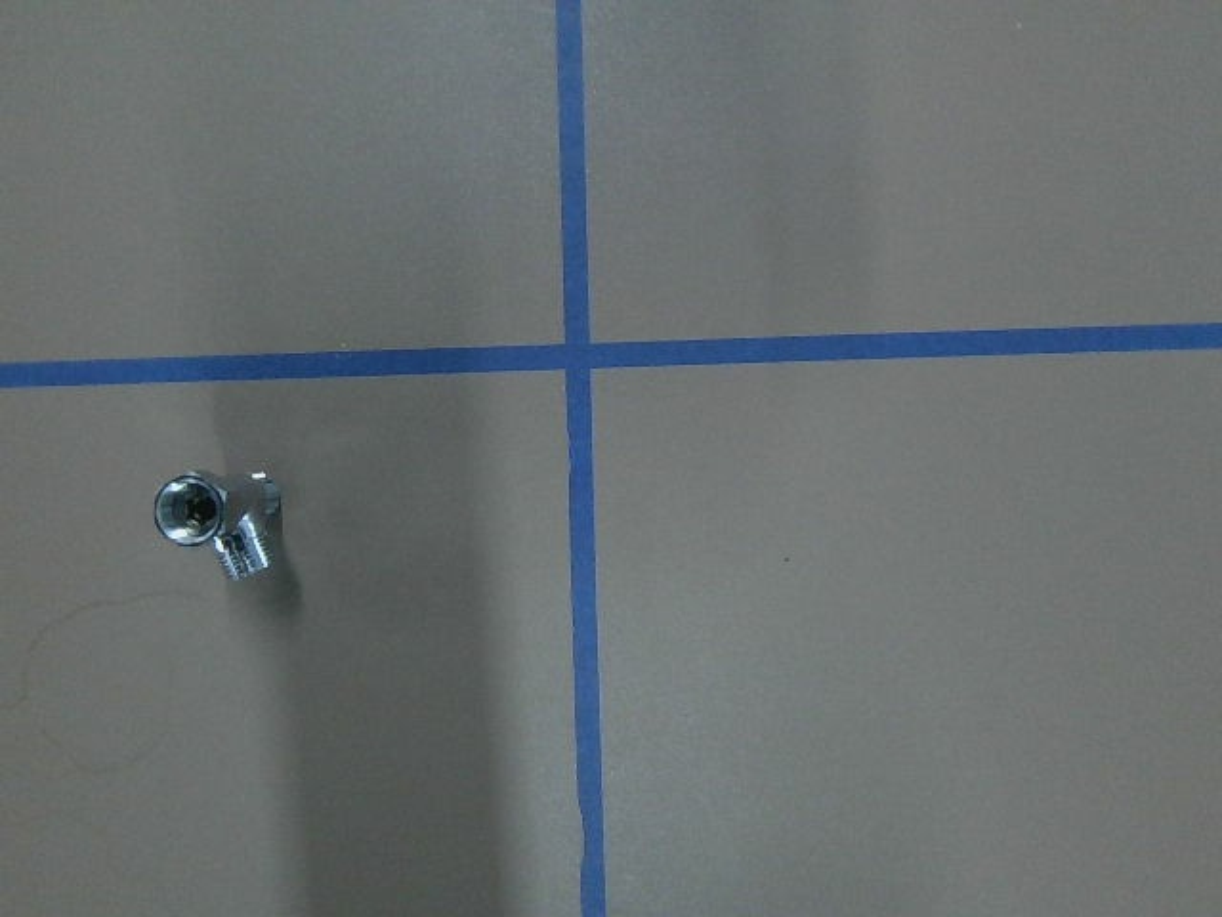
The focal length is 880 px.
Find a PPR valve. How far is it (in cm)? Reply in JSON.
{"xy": [201, 507], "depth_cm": 31.4}
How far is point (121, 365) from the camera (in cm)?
35.3
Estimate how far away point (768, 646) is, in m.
0.356
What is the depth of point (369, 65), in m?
0.347
